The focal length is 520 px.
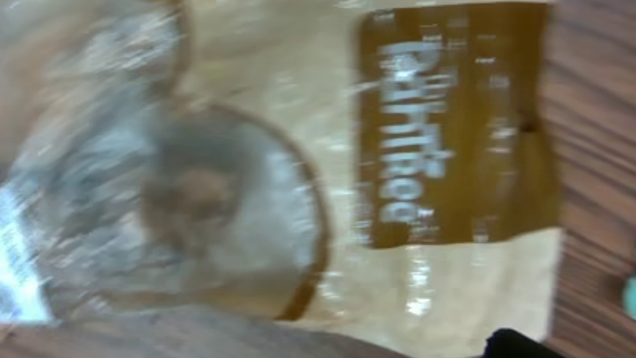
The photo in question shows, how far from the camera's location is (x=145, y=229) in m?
0.152

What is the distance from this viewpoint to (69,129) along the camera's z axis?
143 millimetres

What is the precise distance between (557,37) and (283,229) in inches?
3.98

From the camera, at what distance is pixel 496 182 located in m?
0.161

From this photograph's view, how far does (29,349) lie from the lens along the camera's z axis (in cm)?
20.1

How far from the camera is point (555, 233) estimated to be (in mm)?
177

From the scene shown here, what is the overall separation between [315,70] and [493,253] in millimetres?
79

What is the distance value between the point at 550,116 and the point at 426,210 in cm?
5.0

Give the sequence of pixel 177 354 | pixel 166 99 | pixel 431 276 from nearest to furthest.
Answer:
pixel 166 99, pixel 431 276, pixel 177 354

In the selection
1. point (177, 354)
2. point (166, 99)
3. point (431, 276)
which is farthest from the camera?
point (177, 354)

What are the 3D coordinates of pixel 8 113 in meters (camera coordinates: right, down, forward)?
(-0.095, -0.020, 0.145)

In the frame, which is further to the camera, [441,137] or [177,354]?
[177,354]

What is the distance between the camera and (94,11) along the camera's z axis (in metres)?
0.140

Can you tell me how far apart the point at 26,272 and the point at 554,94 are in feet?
0.569

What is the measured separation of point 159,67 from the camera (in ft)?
0.461

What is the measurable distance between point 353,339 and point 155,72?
118mm

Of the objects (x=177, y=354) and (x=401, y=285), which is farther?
(x=177, y=354)

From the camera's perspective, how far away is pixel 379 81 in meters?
0.147

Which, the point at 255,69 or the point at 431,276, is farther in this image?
the point at 431,276

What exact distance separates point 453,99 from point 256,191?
62mm

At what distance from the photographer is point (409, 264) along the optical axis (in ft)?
0.548

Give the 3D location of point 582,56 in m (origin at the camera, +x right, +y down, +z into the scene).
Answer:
(0.079, -0.037, 0.168)

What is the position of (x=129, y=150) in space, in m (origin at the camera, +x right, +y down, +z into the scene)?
(-0.056, -0.008, 0.146)
